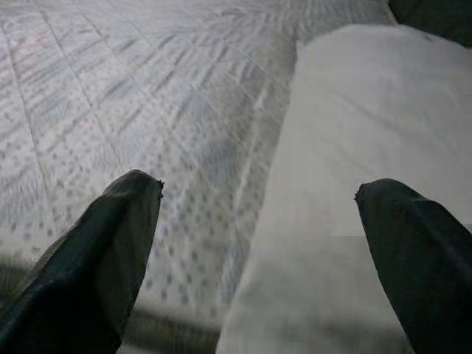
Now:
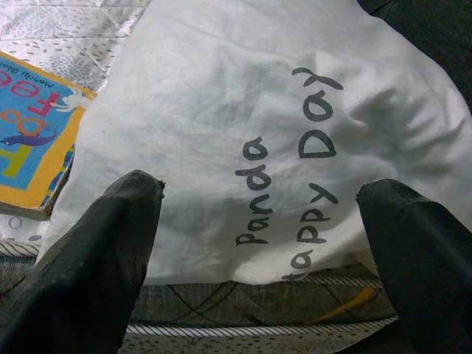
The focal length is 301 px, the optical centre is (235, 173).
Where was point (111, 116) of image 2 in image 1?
[287, 240]
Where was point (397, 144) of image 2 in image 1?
out of view
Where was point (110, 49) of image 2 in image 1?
[250, 127]
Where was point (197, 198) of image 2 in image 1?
[358, 322]
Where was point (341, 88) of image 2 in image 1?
out of view
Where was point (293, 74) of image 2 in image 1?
hidden
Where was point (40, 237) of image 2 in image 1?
[217, 312]
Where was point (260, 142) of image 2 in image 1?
hidden
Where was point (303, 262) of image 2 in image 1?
out of view
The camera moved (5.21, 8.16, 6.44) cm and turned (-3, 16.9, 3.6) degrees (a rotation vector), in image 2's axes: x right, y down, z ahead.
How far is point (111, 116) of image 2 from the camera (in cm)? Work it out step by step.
Match in image 1: (287, 240)
Lens distortion: small
Without the rotation = (287, 240) rotated by (3, -16.9, -3.6) degrees = (201, 222)
Parallax in y = 222 - 116 = 106 px
Pixels from centre = 222 - 173 = 49 px
Depth = (focal length * move down - pixels from centre * move ahead) / parallax = (301 * 8.16 - 49 * 6.44) / 106 = (2456.16 - 315.56) / 106 = 2140.6 / 106 = 20.2 cm
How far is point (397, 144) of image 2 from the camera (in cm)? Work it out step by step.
Match in image 1: out of view, so can't triangulate
Depth by eye ≈ 18.5 cm
